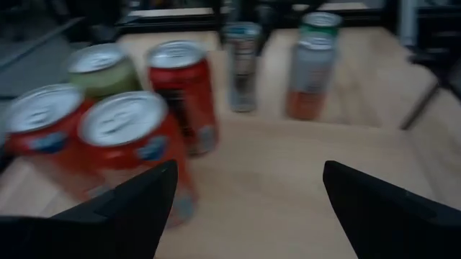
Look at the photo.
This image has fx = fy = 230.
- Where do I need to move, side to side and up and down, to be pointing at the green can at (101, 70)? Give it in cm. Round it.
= left 13; up 4
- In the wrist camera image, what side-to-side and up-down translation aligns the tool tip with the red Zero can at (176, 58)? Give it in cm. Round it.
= left 6; up 5
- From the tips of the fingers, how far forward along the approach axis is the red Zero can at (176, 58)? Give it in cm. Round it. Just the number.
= 13
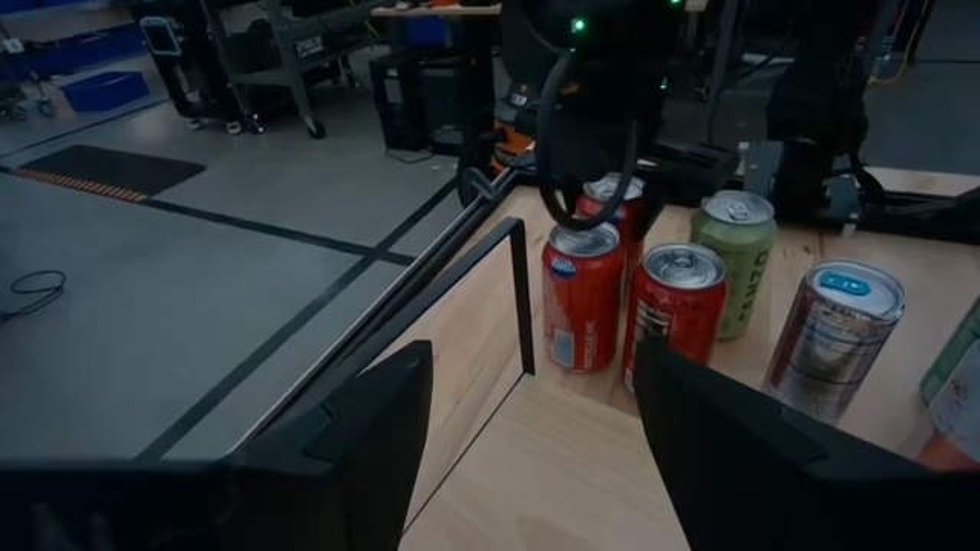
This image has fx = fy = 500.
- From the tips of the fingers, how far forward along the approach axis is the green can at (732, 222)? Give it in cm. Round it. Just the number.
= 28
